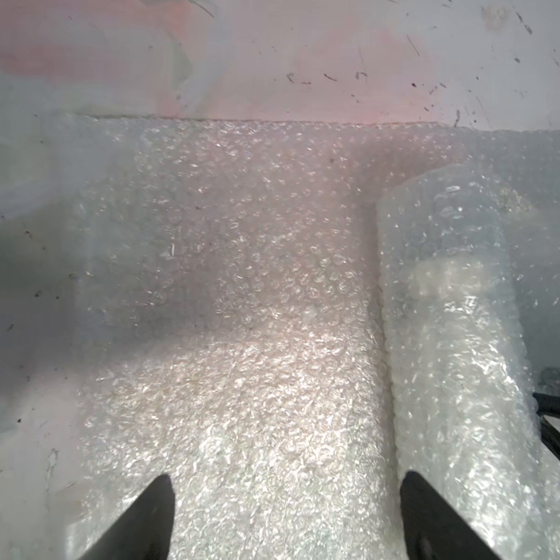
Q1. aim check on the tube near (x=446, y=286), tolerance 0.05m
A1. no

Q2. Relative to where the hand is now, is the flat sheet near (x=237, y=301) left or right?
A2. Left for the flat sheet near (x=237, y=301).

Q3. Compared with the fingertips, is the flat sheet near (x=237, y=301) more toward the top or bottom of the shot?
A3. The flat sheet near (x=237, y=301) is closer to the top edge than the fingertips.

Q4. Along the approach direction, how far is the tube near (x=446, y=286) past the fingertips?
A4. Around 115mm forward.

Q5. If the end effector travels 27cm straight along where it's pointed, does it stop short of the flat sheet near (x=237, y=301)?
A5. no

